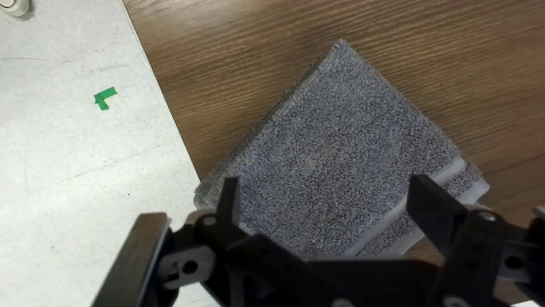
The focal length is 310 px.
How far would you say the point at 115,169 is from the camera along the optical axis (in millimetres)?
977

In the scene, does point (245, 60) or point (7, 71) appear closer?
point (245, 60)

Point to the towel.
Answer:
[332, 153]

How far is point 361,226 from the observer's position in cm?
24.9

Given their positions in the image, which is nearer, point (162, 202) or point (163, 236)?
point (163, 236)

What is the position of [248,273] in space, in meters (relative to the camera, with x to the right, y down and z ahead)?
(-0.007, 0.033, 0.087)

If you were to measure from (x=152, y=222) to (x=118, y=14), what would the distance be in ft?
3.049

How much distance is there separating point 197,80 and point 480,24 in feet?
0.711

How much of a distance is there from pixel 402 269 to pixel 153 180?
0.994 metres

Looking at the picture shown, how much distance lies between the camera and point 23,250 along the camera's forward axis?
1.066 m

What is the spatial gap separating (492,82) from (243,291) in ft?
0.833

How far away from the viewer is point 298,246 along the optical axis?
0.830ft

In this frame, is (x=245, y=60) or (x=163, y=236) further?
(x=245, y=60)

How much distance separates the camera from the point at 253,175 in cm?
24.3

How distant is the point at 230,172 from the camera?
0.244m

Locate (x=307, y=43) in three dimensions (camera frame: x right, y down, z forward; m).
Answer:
(0.025, -0.084, 0.236)

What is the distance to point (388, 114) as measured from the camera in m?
0.233

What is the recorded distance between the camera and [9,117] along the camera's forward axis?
0.928 metres
